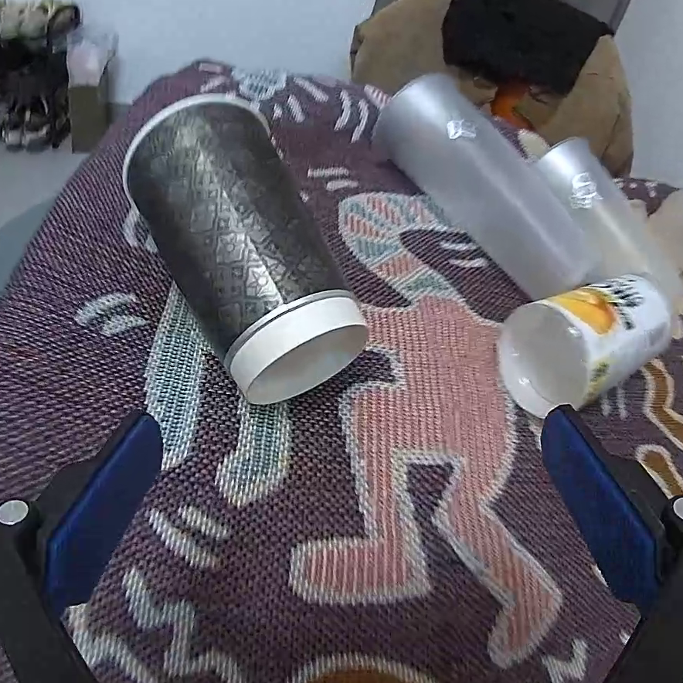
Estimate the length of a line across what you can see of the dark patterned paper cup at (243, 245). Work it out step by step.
Physical span ≈ 6.7 cm
Edge pixels: (175, 280), (309, 212)
Span in pixels = √((309 − 175)² + (280 − 212)²) = 150 px
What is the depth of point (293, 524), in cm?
17.3
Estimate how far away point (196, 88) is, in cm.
34.6
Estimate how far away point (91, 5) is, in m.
1.279
